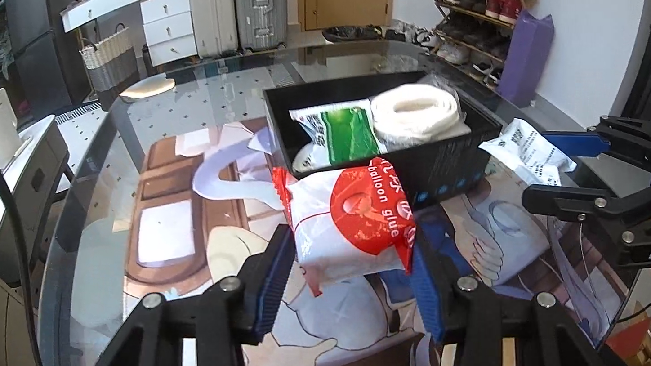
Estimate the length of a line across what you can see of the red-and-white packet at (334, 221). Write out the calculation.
Physical size: about 4.7 cm
Edge pixels: (294, 232), (408, 202)
Apparent size = sqrt((408 - 294)^2 + (232 - 202)^2) = 118 px
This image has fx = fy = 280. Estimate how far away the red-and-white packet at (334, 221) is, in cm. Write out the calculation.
Distance from the camera = focal length * physical size / apparent size = 280 * 4.7 / 118 = 11.2 cm
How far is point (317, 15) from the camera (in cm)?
219.6
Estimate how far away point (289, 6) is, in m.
2.050
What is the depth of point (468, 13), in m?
1.383
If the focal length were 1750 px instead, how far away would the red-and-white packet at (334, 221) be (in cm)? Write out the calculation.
Distance from the camera = focal length * physical size / apparent size = 1750 * 4.7 / 118 = 69.7 cm
